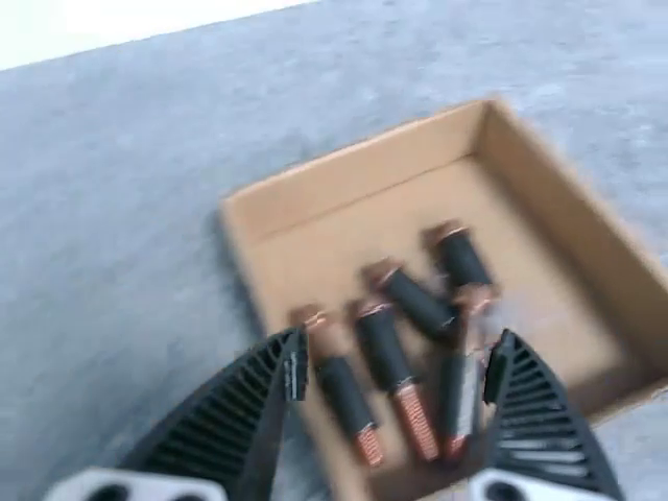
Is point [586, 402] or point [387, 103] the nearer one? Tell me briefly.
Pretty sure it's point [586, 402].
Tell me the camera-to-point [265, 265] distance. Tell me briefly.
Estimated at 24.5 cm.
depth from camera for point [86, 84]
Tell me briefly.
33.8 cm, roughly.
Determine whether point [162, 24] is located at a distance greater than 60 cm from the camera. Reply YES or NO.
NO.
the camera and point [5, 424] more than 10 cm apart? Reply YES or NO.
YES.
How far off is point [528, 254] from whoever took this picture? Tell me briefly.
Point [528, 254] sits about 23.6 cm away.
